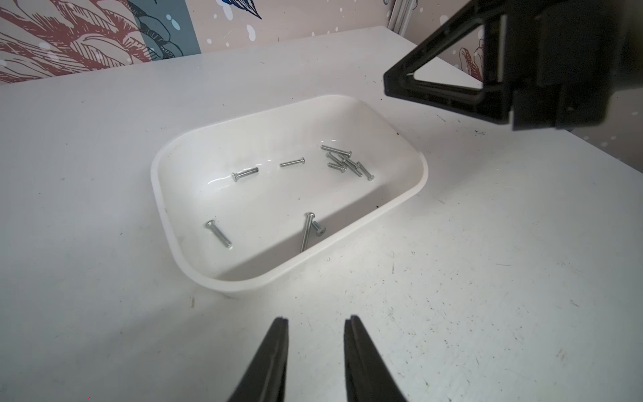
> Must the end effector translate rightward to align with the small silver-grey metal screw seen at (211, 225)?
No
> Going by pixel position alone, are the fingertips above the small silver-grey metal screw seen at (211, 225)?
No
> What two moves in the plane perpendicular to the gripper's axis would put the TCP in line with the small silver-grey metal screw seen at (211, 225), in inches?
4.3 inches left; 1.6 inches down
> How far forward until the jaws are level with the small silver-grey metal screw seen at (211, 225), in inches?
5.1 inches
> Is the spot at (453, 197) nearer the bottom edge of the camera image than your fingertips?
No
